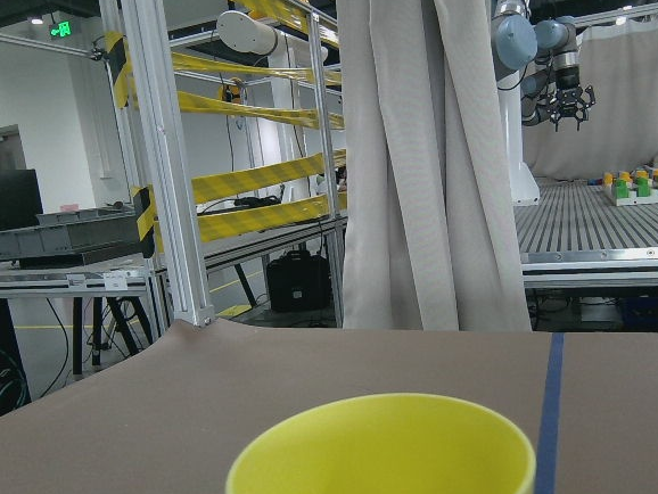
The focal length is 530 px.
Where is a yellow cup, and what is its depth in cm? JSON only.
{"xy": [403, 468], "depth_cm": 17.3}
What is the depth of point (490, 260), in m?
1.027
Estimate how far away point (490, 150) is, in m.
0.999
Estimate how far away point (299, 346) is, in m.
0.521
